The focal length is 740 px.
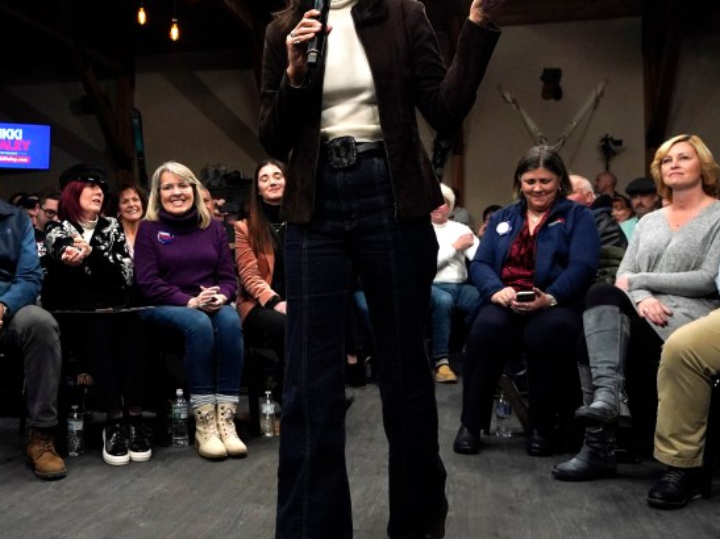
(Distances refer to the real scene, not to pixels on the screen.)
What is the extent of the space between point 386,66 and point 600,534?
1.32m

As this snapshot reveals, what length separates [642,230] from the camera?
9.32ft

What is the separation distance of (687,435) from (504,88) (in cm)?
759

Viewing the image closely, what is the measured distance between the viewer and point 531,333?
9.27 ft

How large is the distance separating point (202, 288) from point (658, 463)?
191 centimetres

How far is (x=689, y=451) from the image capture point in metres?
2.26

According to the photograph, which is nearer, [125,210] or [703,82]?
[125,210]

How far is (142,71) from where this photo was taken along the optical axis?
10307mm

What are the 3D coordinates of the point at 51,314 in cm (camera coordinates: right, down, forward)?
(-118, 17, 283)

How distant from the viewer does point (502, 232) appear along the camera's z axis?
124 inches

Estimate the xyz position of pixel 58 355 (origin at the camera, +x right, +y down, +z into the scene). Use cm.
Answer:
(-111, 32, 272)

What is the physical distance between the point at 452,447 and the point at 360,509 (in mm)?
814

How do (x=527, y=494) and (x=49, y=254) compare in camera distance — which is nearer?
(x=527, y=494)

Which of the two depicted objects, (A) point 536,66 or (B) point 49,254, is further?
(A) point 536,66

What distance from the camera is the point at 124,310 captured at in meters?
2.90

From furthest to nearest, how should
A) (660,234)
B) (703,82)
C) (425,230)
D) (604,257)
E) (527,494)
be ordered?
(703,82), (604,257), (660,234), (527,494), (425,230)

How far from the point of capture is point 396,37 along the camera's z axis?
1.58 metres

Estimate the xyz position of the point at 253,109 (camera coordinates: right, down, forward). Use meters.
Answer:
(-1.45, -2.17, 9.97)

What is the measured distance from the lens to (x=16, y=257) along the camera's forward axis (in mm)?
2916

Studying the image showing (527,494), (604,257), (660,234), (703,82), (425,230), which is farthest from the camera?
(703,82)

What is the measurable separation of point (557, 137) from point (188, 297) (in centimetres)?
704

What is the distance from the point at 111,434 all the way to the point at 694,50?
8.50 metres

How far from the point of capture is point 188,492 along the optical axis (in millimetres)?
2371
